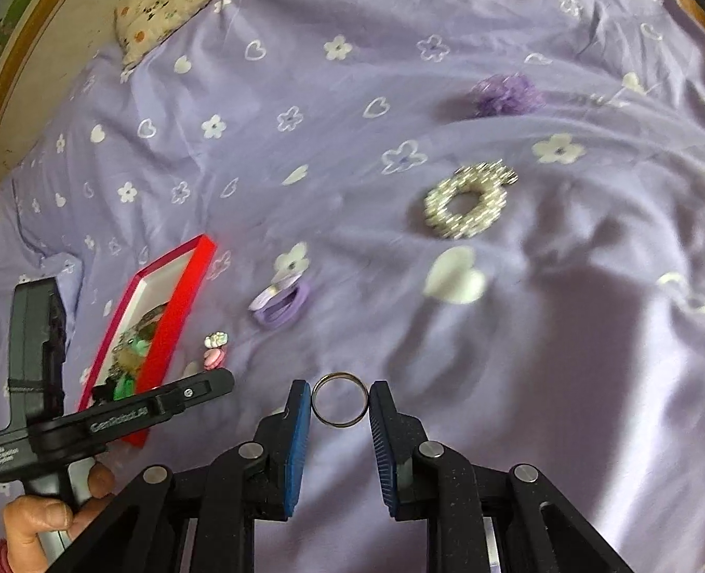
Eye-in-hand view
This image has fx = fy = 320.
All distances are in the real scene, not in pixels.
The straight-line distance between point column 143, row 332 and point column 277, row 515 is 37.3 cm.
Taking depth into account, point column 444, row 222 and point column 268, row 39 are 46.2 cm apart.
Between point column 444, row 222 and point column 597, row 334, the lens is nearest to point column 597, row 334.
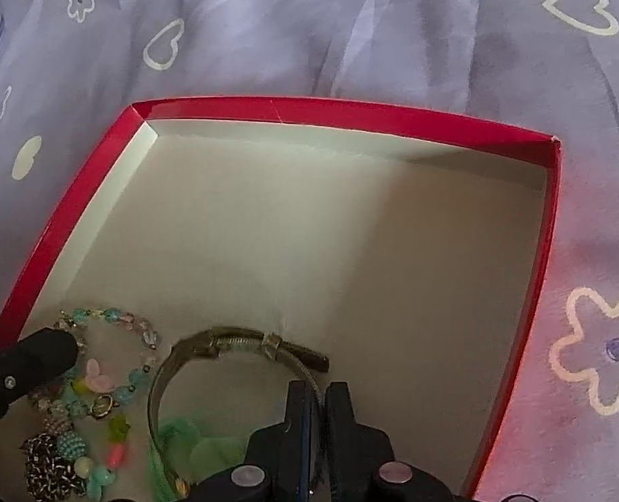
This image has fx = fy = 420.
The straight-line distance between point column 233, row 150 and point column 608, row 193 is 16.4 cm.
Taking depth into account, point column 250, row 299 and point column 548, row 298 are 10.6 cm apart.
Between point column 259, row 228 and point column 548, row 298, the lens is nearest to point column 548, row 298.
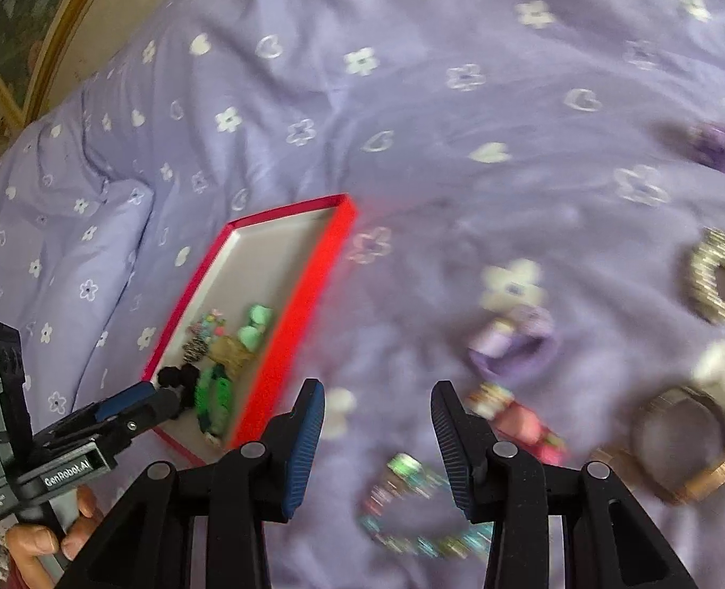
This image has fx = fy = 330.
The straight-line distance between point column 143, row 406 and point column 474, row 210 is 27.6 cm.
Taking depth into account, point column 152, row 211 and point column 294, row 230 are 51.7 cm apart.
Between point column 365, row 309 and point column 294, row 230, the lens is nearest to point column 365, row 309.
